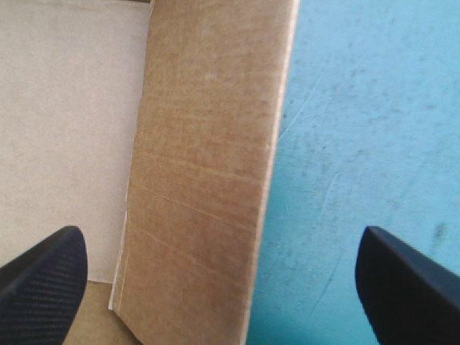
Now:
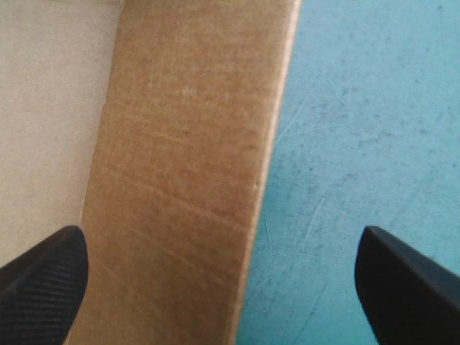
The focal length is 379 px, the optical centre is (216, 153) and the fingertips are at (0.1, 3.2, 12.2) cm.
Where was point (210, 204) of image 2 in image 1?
[231, 167]
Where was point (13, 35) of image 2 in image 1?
[50, 44]
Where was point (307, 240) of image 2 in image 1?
[323, 213]
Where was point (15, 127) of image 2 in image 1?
[57, 125]
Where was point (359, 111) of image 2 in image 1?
[368, 91]
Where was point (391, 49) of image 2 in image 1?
[397, 30]
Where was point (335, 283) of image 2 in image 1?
[350, 252]
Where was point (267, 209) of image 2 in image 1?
[285, 186]
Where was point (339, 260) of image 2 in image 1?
[354, 231]
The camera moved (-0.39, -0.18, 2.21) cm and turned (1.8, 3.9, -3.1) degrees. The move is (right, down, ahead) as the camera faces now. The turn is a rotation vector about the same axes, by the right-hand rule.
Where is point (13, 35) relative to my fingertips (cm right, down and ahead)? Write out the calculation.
In image 1: (50, 44)
Lens distortion: small
With the camera's turn undone = (50, 44) rotated by (-1.8, -3.9, 3.1) degrees = (26, 44)
Shift in x = 26 − 13 = 13 px
Pixels from centre = 26 − 216 = -190 px
Depth = (focal length × move right − pixels from centre × move ahead) / shift = (379 × (-0.39) − (-190) × 2.21) / 13 = (-147.81 − (-419.9)) / 13 = 272.09 / 13 = 20.9 cm
Right of the camera = (x − centre x) × depth / focal length = (13 − 216) × 20.9 / 379 = -11.2 cm
Down from the camera = (y − centre y) × depth / focal length = (35 − 153) × 20.9 / 379 = -6.5 cm
From the fingertips = (right, down, depth) − fingertips = (-11.2, -6.5, 20.9) − (0.1, 3.2, 12.2) = (-11.3, -9.7, 8.7) cm
Between the fingers? no
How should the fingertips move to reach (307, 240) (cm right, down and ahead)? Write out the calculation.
In image 1: (323, 213)
Lens distortion: small
With the camera's turn undone = (323, 213) rotated by (-1.8, -3.9, 3.1) degrees = (293, 229)
Shift in x = 293 − 307 = -14 px
Pixels from centre = 293 − 216 = 77 px
Depth = (focal length × move right − pixels from centre × move ahead) / shift = (379 × (-0.39) − 77 × 2.21) / (-14) = (-147.81 − 170.17) / (-14) = -317.98 / (-14) = 22.7 cm
Right of the camera = (x − centre x) × depth / focal length = (307 − 216) × 22.7 / 379 = 5.5 cm
Down from the camera = (y − centre y) × depth / focal length = (240 − 153) × 22.7 / 379 = 5.2 cm
From the fingertips = (right, down, depth) − fingertips = (5.5, 5.2, 22.7) − (0.1, 3.2, 12.2) = (5.4, 2.0, 10.5) cm
Between the fingers? no
